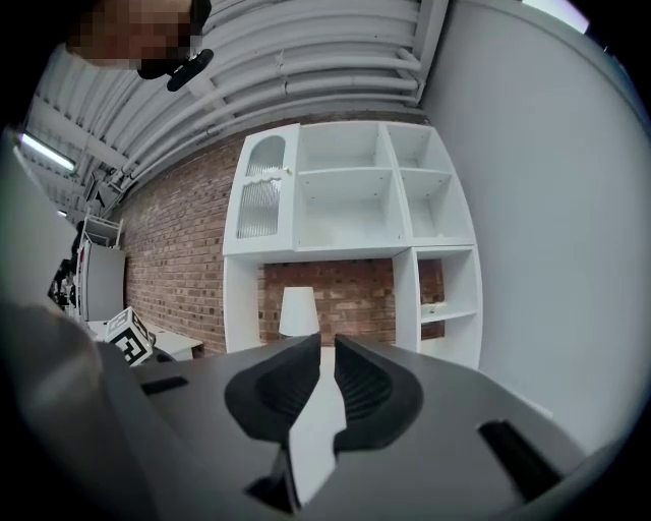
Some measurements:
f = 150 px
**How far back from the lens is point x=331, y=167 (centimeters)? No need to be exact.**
84

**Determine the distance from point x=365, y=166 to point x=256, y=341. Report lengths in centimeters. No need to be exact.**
116

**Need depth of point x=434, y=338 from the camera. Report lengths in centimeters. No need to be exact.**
65

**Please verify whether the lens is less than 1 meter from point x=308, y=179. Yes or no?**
yes

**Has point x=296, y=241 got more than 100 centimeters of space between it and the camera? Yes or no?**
no

